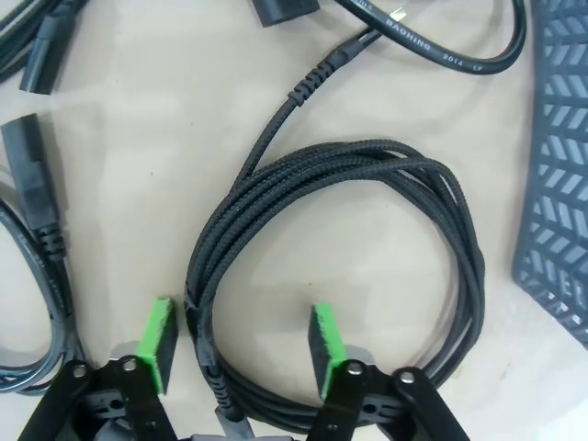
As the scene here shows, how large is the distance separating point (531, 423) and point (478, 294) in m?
0.296

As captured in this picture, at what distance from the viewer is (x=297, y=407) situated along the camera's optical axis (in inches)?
6.63

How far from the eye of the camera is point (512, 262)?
0.569 ft

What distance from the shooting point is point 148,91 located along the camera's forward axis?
0.367 ft

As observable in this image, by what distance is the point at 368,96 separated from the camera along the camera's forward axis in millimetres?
127

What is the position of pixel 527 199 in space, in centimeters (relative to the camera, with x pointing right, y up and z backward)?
(13.3, 1.7, -15.8)

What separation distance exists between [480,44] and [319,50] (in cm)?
8.3

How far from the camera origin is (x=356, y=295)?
6.24 inches

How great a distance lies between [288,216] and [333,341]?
0.055 meters

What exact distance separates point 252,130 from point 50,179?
0.083m

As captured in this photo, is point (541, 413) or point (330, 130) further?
point (541, 413)

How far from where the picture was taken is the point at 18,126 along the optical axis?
87mm

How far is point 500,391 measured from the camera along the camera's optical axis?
0.733 feet

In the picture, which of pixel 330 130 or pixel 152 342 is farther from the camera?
pixel 330 130

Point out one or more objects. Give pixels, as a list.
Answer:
- smooth printed cord (432, 50)
- braided cable (363, 159)

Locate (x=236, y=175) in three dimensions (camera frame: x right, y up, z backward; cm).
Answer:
(-2.3, 2.1, -12.9)

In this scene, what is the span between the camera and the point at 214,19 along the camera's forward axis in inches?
4.21

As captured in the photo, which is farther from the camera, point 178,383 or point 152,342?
point 178,383
